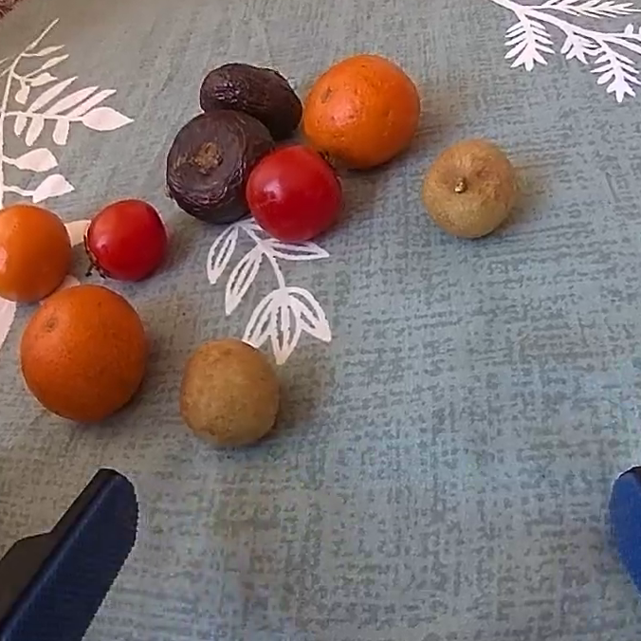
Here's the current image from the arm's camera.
Is the width of the brown fruit at x=229, y=390 above 0.99 centimeters? yes
To pick up the red tomato at x=292, y=188, how wide is it across, in cm? approximately 2.9 centimeters
closest to cam between the red tomato at x=292, y=188 and the brown fruit at x=229, y=390? the brown fruit
